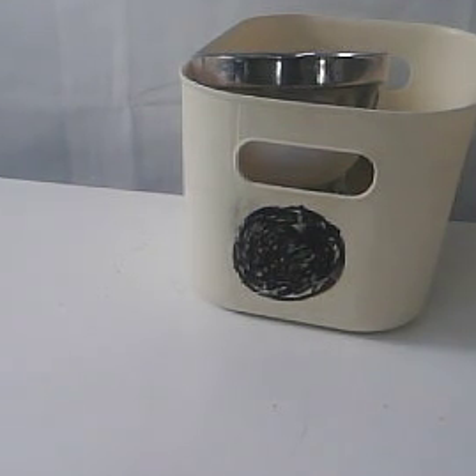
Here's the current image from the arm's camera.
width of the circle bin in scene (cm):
18.1
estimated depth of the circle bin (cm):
55.0
